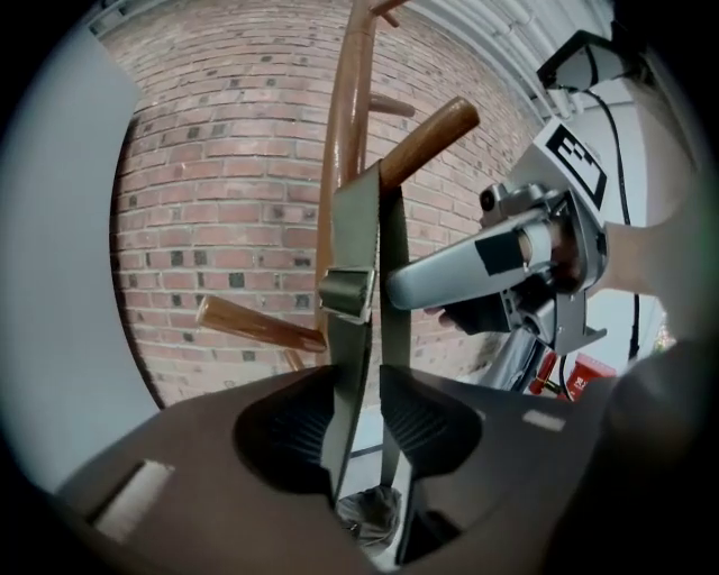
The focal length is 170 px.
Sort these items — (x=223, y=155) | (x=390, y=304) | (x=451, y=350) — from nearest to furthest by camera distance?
(x=390, y=304) < (x=223, y=155) < (x=451, y=350)

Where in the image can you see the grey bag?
(371,511)

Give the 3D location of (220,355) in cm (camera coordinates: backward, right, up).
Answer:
(-41.7, -42.6, -21.5)

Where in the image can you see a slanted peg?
(433, 135)

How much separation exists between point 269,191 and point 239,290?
0.269 meters

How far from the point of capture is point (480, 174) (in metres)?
0.556

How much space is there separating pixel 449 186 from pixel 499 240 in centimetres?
62.5

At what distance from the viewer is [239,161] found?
0.317 m

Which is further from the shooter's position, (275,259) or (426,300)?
(275,259)

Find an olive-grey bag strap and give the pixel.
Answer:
[354, 235]

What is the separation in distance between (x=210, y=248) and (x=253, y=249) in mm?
118

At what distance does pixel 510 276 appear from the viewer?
0.221 ft

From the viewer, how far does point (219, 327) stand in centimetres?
7.3

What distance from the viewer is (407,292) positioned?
0.095 m

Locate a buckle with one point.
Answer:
(345, 295)

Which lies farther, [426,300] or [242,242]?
[242,242]

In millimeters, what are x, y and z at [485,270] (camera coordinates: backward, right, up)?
(-72, 63, 8)

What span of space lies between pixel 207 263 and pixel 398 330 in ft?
1.625

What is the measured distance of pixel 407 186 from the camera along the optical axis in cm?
47.3

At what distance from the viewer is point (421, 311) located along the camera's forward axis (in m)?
0.619

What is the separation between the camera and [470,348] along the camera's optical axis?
79.2 cm
